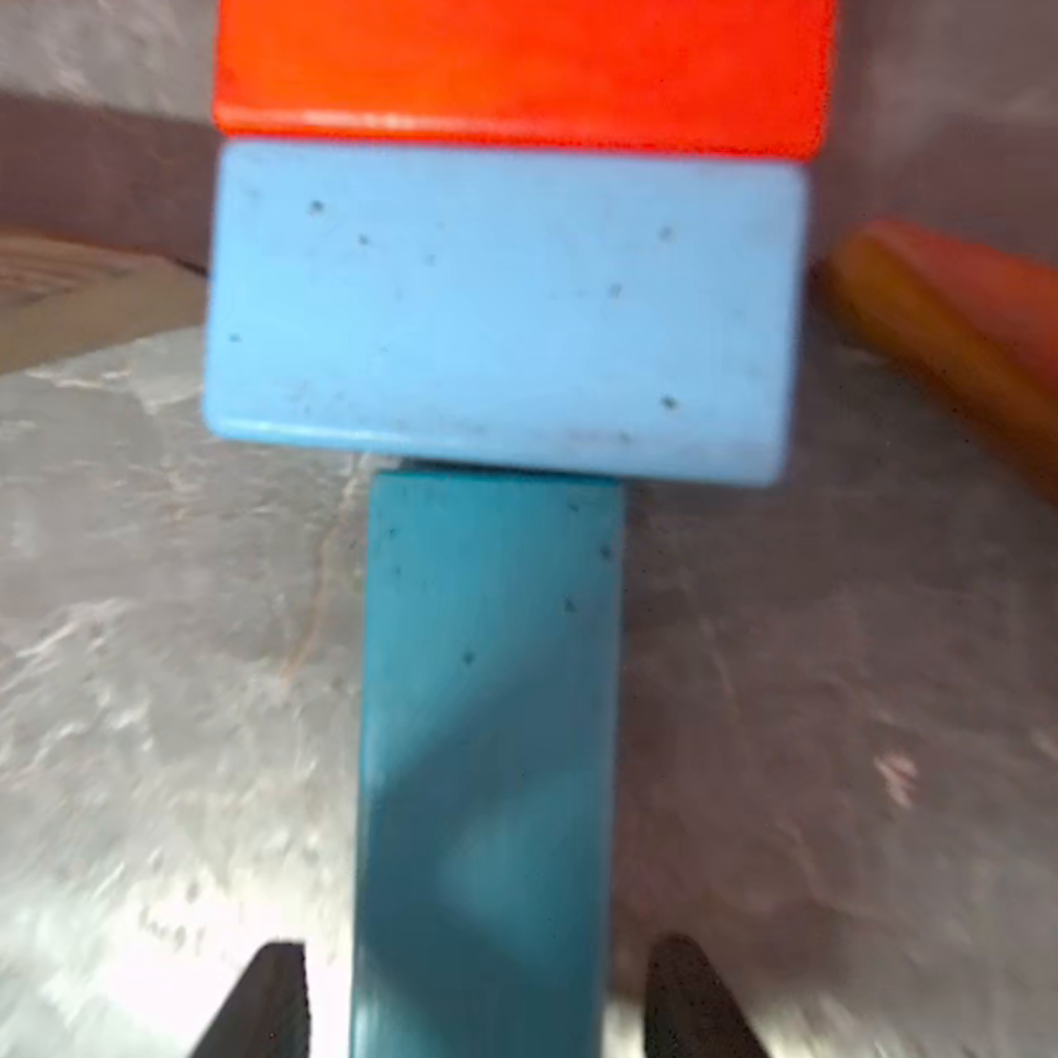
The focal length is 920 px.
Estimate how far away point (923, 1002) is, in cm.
11.2
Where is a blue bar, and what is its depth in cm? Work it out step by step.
Pixel: (494, 550)
Edges: (356, 887), (607, 896)
Apparent size = sqrt((607 - 356)^2 + (896 - 887)^2) = 251 px
True size: about 2.8 cm
Depth = focal length * true size / apparent size = 920 * 2.8 / 251 = 10.3 cm
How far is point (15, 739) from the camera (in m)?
0.13
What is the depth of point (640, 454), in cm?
8.8
